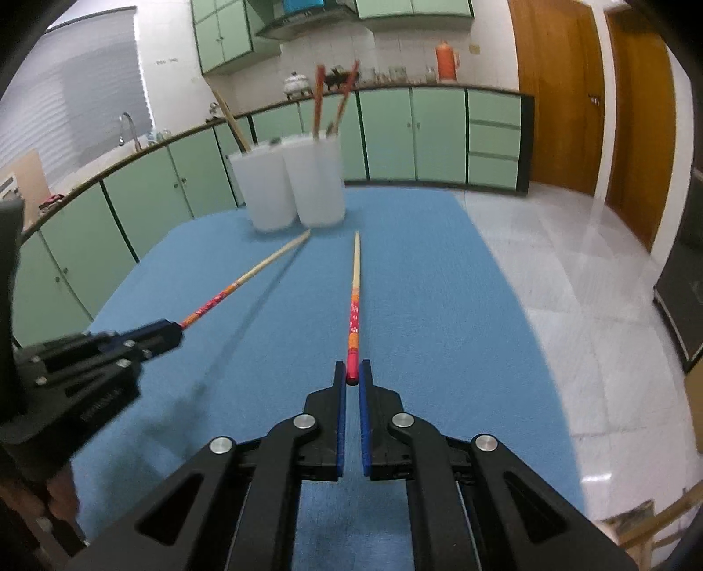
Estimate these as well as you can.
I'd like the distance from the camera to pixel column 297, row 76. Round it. 162 centimeters.
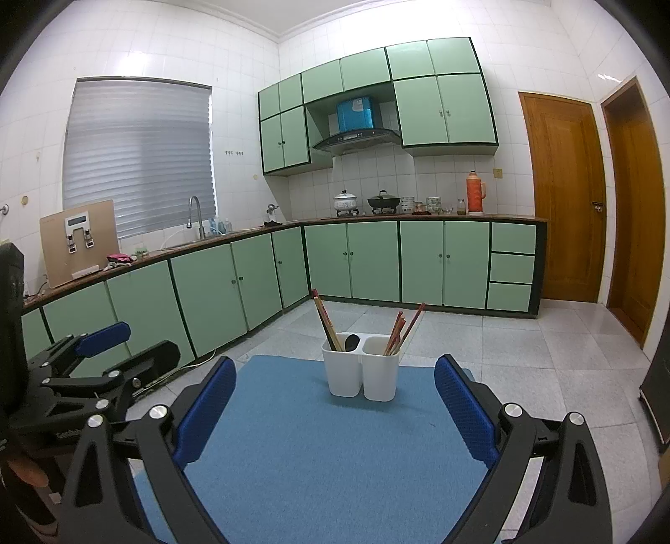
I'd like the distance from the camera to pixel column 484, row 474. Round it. 26 centimeters.
